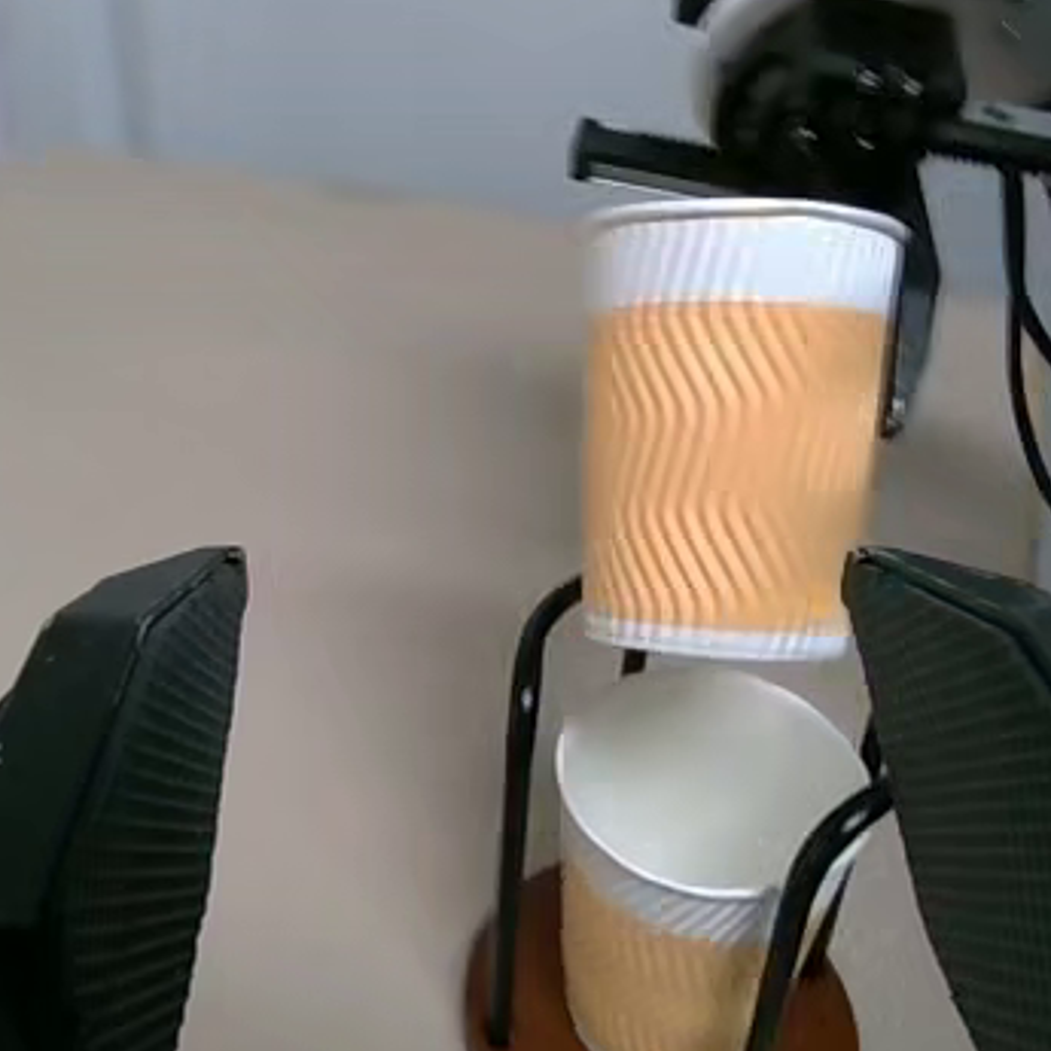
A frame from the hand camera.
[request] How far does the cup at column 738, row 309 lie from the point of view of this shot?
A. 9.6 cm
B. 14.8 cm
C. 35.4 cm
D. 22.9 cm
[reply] D
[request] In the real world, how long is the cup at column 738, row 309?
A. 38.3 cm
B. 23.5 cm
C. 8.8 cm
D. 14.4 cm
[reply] C
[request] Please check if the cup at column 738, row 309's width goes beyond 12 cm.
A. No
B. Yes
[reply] A
